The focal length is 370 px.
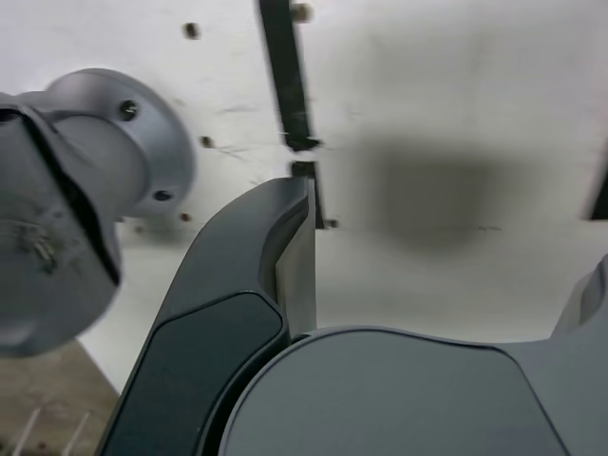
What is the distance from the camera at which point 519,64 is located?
0.20 metres

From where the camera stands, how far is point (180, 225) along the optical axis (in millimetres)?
291

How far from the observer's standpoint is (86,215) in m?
0.19

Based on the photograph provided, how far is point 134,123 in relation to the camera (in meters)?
0.23

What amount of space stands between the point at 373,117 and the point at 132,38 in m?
0.15

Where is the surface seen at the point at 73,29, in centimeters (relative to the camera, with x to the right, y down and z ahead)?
(-13.4, -11.7, 21.6)

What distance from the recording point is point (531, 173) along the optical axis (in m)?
0.23

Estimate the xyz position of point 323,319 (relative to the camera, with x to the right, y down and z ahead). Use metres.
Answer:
(0.020, 0.082, 0.333)

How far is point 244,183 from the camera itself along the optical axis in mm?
262

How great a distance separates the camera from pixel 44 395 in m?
1.68

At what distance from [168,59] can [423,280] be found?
0.778ft

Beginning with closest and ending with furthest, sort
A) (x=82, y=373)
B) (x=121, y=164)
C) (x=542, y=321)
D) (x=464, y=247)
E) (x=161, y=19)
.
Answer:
(x=161, y=19), (x=121, y=164), (x=464, y=247), (x=542, y=321), (x=82, y=373)

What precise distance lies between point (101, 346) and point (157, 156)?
0.27 m

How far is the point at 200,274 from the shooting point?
0.08 metres

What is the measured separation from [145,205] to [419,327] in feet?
0.81

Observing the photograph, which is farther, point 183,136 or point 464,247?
point 464,247

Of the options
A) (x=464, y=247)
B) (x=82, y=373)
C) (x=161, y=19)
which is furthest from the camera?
(x=82, y=373)

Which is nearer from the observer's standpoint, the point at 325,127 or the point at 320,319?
the point at 325,127

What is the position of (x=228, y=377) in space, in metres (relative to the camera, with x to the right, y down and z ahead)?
(-0.012, 0.025, 0.061)

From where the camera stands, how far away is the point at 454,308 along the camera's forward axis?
0.999 ft

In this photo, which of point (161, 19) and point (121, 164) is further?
point (121, 164)

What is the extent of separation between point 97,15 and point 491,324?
357mm

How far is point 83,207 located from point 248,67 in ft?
0.39
